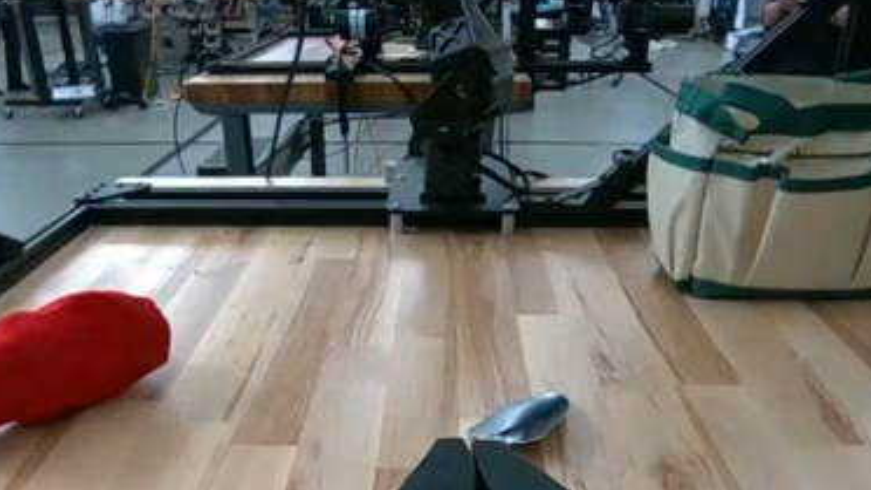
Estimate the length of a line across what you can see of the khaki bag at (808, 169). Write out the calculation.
Real size: about 15.5 cm
Edges: (808, 76), (808, 291)
Size in the image = 291 - 76 = 215 px
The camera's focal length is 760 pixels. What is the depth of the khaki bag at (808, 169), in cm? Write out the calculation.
Depth = focal length * real size / size in the image = 760 * 15.5 / 215 = 54.8 cm
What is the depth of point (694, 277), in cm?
58.5
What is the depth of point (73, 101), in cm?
425.2
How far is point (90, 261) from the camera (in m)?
0.678
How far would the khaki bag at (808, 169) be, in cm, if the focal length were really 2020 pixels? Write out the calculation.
Depth = focal length * real size / size in the image = 2020 * 15.5 / 215 = 145.6 cm
